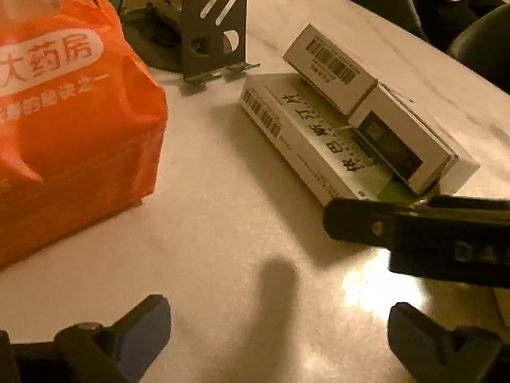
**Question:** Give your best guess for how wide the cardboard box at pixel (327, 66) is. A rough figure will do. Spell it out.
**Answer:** three centimetres

